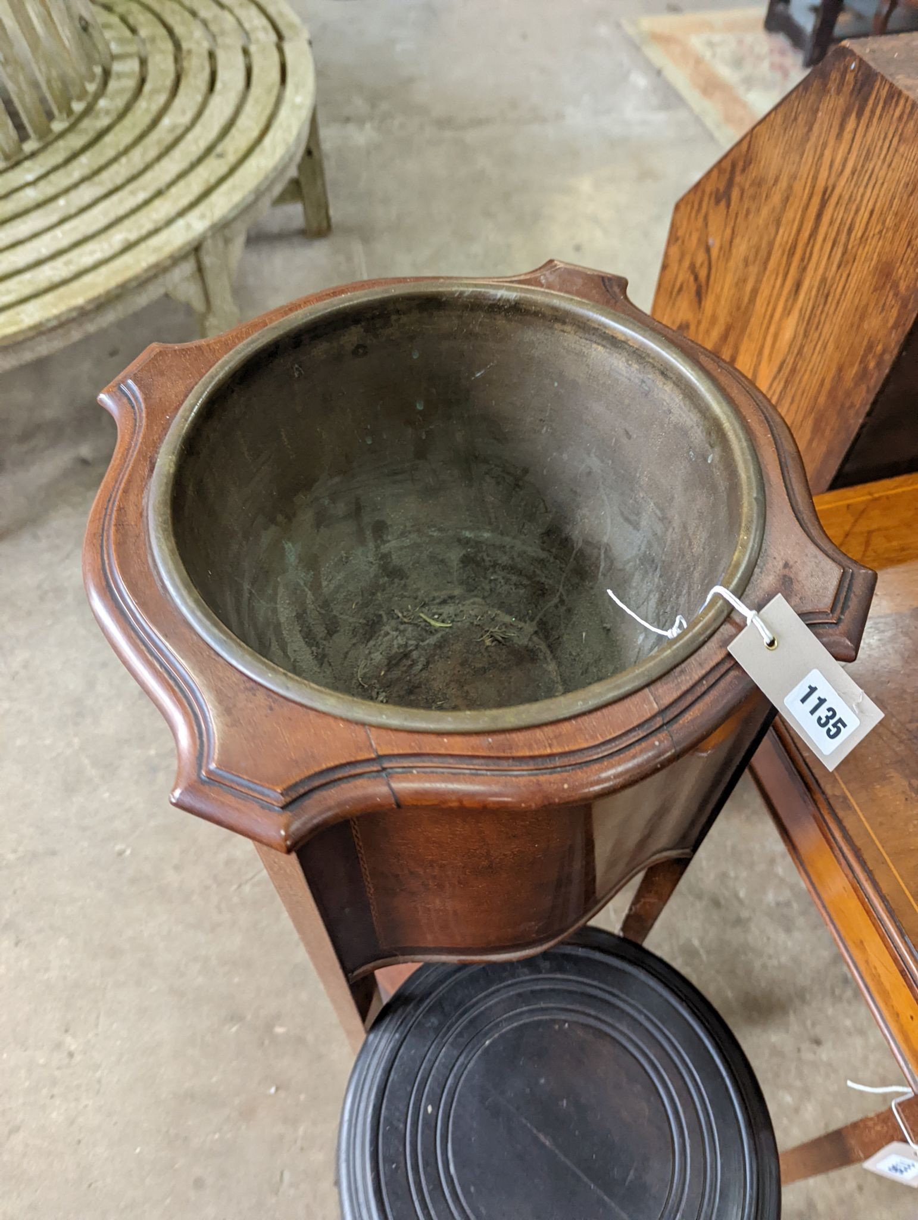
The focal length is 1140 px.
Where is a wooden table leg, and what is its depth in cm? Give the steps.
Location: (321, 946)
Edges: (260, 843), (365, 1033)
Size in pixels = √((365 − 260)² + (1033 − 843)²) = 217 px
Actual size ≈ 12.3 cm
Distance from the camera = focal length × actual size / size in pixels = 1140 × 12.3 / 217 = 64.6 cm
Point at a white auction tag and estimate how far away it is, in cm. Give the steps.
Location: (806, 683)
Edges: (758, 612), (856, 744)
Size in pixels = √((856 − 758)² + (744 − 612)²) = 164 px
Actual size ≈ 7.5 cm
Distance from the camera = focal length × actual size / size in pixels = 1140 × 7.5 / 164 = 52.1 cm
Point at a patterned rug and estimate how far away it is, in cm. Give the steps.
Location: (721, 65)
Edges: (623, 23), (784, 94)
Size in pixels = √((784 − 623)² + (94 − 23)²) = 176 px
Actual size ≈ 30.9 cm
Distance from the camera = focal length × actual size / size in pixels = 1140 × 30.9 / 176 = 200.1 cm
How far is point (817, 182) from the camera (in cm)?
79.3
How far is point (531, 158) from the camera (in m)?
1.764
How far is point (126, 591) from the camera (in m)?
0.535
